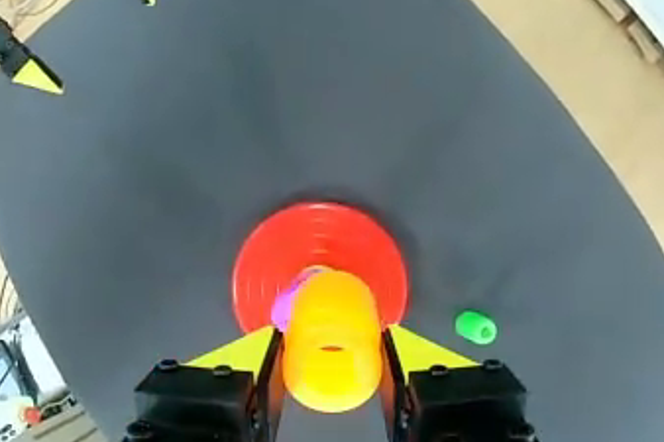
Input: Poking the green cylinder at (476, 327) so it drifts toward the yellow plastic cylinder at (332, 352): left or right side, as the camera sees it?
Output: right
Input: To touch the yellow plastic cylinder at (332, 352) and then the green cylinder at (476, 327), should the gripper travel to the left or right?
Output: right
